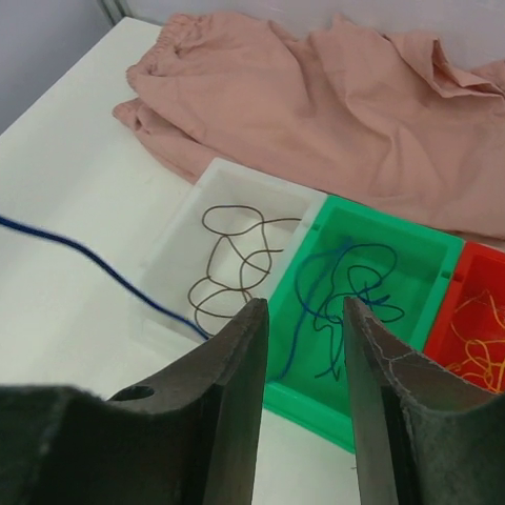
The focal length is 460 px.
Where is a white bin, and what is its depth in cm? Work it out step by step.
Location: (230, 184)
Edges: (184, 316), (270, 176)
Apparent size = √((270 − 184)² + (316 − 176)²) = 164 px
Real size ≈ 16.0 cm
Distance from the camera = focal length × real size / apparent size = 460 × 16.0 / 164 = 44.9 cm
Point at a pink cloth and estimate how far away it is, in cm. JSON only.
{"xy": [342, 109], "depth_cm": 52.0}
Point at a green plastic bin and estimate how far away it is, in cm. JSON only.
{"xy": [413, 267], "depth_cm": 41.5}
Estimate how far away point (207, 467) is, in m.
0.065
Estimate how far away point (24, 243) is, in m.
0.512
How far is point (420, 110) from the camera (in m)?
0.513
